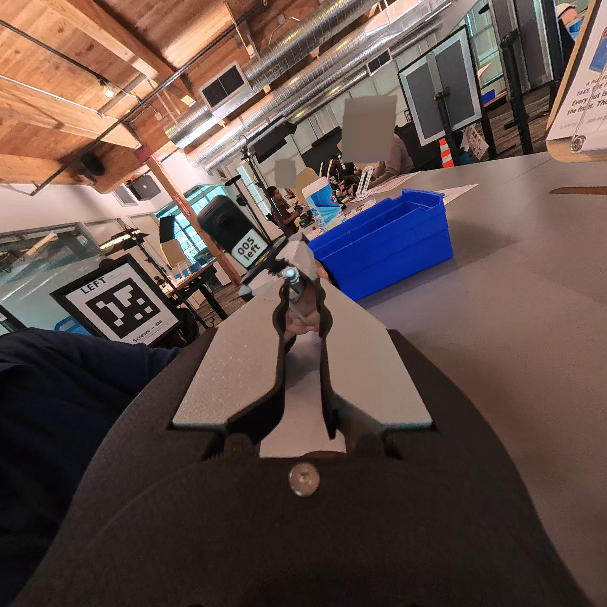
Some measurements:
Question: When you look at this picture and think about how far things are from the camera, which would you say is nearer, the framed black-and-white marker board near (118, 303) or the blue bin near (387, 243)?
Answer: The blue bin.

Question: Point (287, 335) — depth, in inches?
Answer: Around 13.7 in.

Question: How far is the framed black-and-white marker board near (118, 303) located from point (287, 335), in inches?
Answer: Around 30.2 in.

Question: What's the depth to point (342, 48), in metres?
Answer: Around 4.654 m.

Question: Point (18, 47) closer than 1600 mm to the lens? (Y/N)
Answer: N.

